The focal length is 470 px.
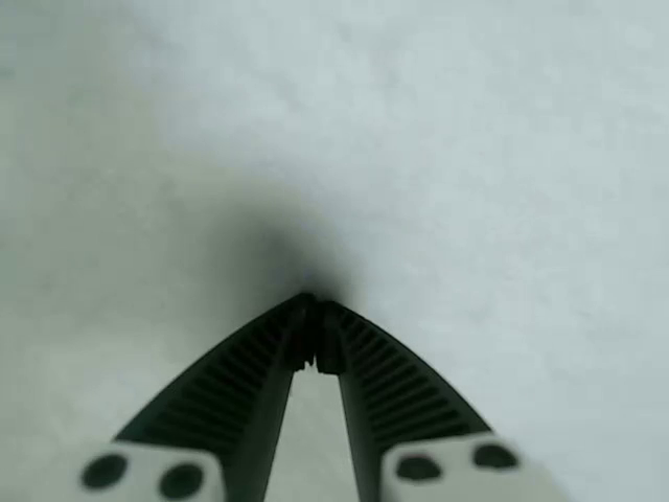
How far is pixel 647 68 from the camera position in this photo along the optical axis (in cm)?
11.1

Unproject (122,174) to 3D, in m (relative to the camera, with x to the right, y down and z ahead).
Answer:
(-0.055, -0.019, 0.127)

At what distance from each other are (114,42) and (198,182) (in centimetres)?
3.8

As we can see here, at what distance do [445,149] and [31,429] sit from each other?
18.1cm

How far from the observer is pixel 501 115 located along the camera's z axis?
0.118 metres

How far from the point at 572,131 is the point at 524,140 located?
0.037 feet

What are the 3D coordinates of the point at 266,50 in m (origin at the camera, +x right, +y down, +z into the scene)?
(-0.015, -0.045, 0.111)

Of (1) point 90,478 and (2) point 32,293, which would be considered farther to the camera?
(2) point 32,293

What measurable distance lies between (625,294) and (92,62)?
15.7 centimetres

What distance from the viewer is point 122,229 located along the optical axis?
136 mm

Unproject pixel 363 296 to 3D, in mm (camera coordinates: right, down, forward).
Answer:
(11, 16, 145)

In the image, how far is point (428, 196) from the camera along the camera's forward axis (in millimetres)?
129

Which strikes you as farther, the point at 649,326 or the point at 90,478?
the point at 649,326

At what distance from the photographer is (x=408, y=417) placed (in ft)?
0.289

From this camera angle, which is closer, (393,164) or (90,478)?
(90,478)

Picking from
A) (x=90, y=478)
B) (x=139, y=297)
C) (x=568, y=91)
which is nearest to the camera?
(x=90, y=478)

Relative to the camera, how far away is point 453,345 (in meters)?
0.154

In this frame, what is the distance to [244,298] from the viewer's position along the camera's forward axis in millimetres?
147

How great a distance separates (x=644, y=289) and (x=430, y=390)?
8.7 centimetres

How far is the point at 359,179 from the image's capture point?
0.127 m

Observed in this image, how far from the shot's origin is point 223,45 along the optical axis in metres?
0.110

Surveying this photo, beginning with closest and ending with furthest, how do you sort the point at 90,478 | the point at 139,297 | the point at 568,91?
the point at 90,478 < the point at 568,91 < the point at 139,297

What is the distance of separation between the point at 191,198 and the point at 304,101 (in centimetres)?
4.1
